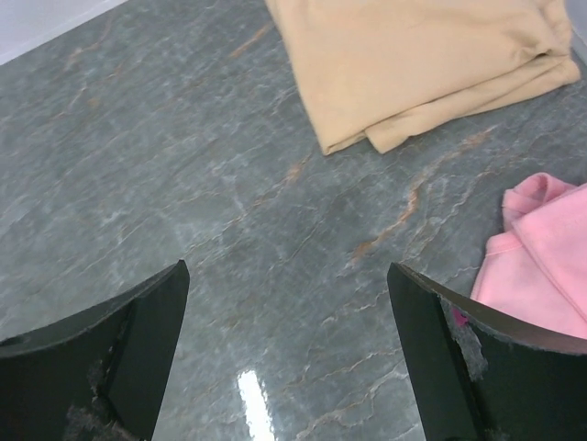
1. Which of the surface at (x=543, y=19) and the surface at (x=24, y=254) is the camera farther from?
The surface at (x=24, y=254)
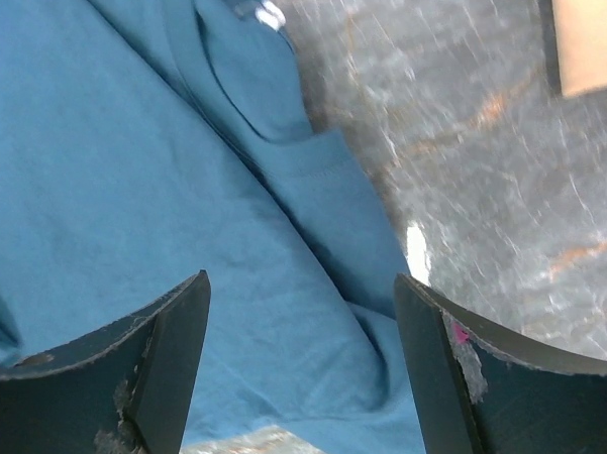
2. Which of the surface at (x=316, y=272) and the surface at (x=51, y=358) is the camera farther from?
The surface at (x=316, y=272)
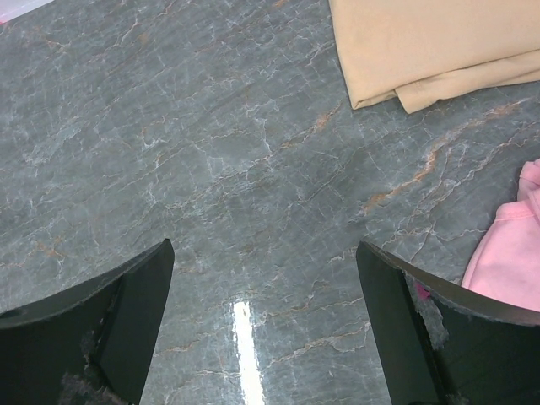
3. Which of the surface at (x=413, y=113) and the surface at (x=232, y=72) is the camera farther from?
The surface at (x=232, y=72)
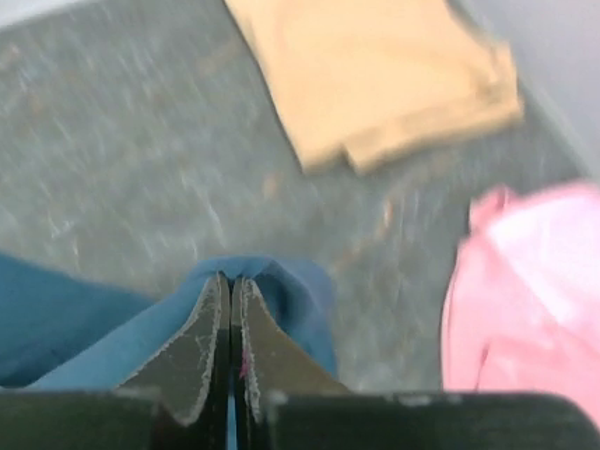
4. Which of the surface at (x=460, y=0) and the surface at (x=537, y=263) is the camera farther from?
The surface at (x=460, y=0)
